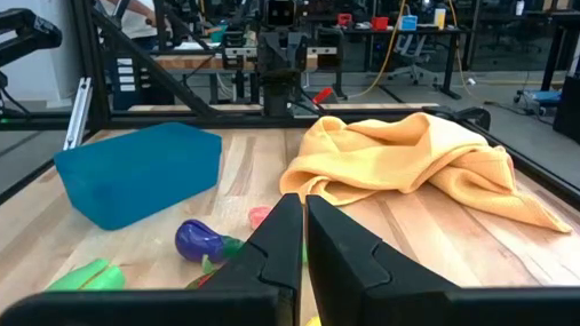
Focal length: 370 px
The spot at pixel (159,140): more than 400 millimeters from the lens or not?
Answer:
yes
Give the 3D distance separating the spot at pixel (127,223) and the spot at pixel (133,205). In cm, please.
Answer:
2.3 centimeters
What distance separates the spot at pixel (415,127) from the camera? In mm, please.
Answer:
571 millimeters
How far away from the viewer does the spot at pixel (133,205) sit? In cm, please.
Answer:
42.0 centimeters
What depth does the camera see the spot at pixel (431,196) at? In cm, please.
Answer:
50.0 centimeters
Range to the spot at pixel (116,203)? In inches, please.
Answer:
15.8 inches
